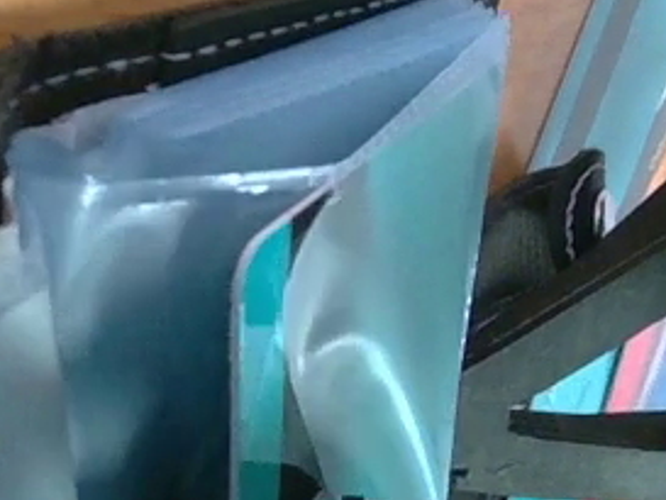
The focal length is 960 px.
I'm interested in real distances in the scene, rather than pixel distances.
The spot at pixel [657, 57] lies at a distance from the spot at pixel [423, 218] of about 4.3 inches.
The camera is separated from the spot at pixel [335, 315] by 3.8 inches.
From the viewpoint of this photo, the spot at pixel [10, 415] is 2.6 inches away.
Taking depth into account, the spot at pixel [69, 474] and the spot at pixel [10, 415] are 0.4 inches apart.
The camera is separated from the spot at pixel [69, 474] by 2.9 inches.
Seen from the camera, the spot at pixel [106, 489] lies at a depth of 3.1 inches.
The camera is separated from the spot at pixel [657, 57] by 7.7 inches.
